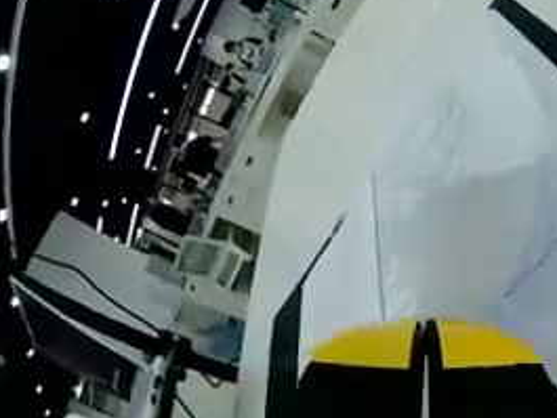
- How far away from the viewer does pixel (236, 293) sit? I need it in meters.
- 3.63 m
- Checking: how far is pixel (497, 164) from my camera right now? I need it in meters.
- 0.22 m
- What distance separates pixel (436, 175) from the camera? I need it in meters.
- 0.28 m
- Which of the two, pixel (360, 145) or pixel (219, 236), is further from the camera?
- Pixel (219, 236)
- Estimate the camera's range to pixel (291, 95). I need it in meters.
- 3.32 m
